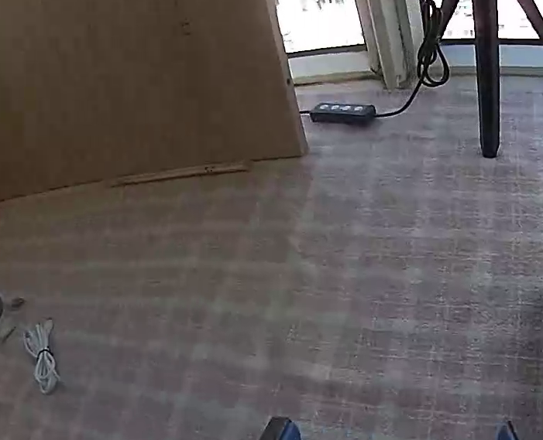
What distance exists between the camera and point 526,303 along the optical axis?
27.4cm

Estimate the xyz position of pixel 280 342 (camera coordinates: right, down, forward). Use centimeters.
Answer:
(0.5, 8.4, 32.6)

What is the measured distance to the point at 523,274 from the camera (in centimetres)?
29.1

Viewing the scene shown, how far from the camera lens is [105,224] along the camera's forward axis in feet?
1.682

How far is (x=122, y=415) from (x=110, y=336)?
81 millimetres

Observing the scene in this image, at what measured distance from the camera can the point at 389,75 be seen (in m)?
0.484

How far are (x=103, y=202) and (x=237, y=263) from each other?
23.8 cm

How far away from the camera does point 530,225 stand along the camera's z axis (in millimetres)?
318

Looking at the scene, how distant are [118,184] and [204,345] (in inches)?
11.18

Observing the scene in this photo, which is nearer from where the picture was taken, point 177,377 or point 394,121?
point 177,377

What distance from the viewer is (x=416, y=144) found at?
0.422 metres

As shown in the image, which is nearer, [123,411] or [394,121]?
[123,411]

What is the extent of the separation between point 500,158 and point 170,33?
1.067 ft

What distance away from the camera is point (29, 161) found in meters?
0.590

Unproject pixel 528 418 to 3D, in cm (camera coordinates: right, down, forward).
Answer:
(14.2, 11.0, 22.2)

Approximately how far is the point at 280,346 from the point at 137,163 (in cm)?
30.9

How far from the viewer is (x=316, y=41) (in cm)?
56.4

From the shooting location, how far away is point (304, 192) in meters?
0.427

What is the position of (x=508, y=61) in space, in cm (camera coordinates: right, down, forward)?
(24.2, -18.3, 45.4)

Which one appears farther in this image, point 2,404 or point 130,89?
point 130,89

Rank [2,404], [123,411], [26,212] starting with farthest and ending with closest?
1. [26,212]
2. [2,404]
3. [123,411]

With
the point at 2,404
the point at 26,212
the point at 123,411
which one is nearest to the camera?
the point at 123,411

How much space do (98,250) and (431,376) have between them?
362 millimetres
